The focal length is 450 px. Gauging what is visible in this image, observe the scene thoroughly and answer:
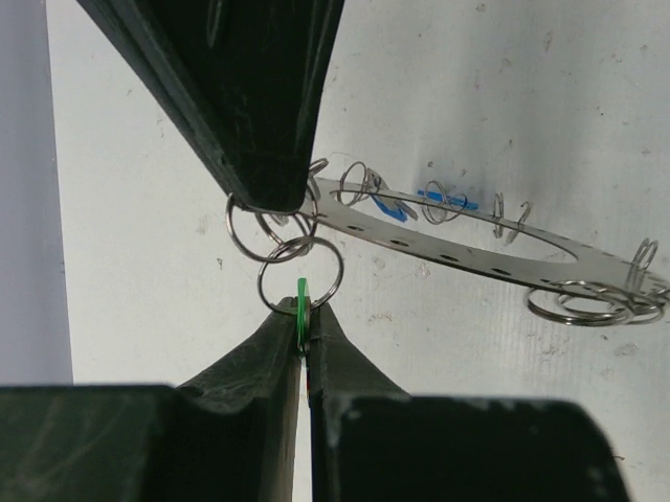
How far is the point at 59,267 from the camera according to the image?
58.2cm

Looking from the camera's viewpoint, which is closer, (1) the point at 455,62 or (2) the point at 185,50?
(2) the point at 185,50

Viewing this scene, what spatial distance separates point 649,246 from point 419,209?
0.419 ft

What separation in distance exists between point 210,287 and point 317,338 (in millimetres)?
330

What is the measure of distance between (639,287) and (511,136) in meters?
0.106

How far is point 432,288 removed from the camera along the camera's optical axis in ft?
0.989

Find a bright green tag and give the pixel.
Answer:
[302, 303]

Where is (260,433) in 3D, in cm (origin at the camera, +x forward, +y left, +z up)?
(5.9, 1.0, -2.4)

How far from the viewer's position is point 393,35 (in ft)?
0.979

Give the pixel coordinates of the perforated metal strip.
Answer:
(467,251)

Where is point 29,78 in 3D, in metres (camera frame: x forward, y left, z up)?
(0.554, 0.382, 0.216)

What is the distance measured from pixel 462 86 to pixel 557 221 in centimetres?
9.8

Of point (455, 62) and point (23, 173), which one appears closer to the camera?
point (455, 62)

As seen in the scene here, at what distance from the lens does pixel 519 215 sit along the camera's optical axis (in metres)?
0.269

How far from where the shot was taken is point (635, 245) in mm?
239

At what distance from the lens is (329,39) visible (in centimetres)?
9.5

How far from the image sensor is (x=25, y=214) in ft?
1.850

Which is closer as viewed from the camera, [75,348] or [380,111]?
[380,111]

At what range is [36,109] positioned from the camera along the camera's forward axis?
1.848 ft

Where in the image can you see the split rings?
[298, 267]
